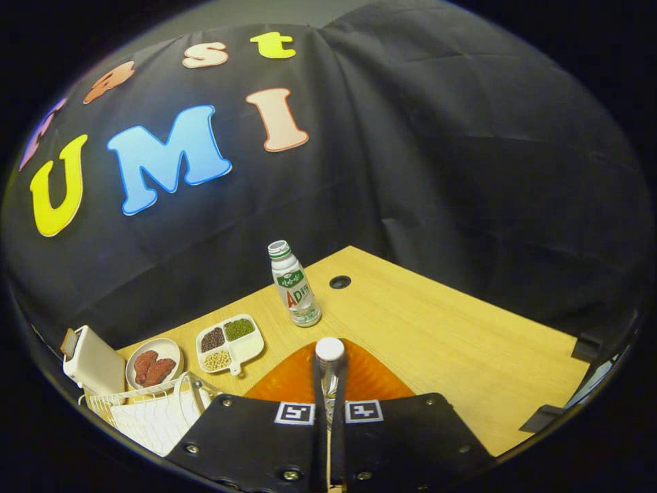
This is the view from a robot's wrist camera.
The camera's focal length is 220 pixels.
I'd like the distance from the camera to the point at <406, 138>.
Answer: It's about 687 mm away.
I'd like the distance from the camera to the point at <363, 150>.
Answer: It's about 832 mm away.
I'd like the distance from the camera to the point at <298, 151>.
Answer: It's about 739 mm away.
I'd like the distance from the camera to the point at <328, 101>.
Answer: It's about 727 mm away.
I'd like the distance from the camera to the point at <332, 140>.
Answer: It's about 795 mm away.
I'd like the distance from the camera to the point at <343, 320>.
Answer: It's about 437 mm away.
